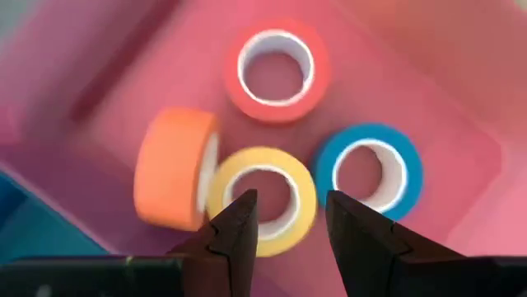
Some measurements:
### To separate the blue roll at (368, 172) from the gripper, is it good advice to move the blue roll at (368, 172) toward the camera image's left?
No.

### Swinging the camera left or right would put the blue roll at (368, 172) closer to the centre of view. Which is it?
Right.

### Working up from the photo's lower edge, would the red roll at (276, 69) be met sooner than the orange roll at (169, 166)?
No.

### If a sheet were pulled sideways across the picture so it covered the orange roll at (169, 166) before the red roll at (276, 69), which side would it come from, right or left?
Left.

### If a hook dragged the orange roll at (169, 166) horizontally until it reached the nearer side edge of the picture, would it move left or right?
Left.

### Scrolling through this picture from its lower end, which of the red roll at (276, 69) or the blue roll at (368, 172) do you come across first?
The blue roll.

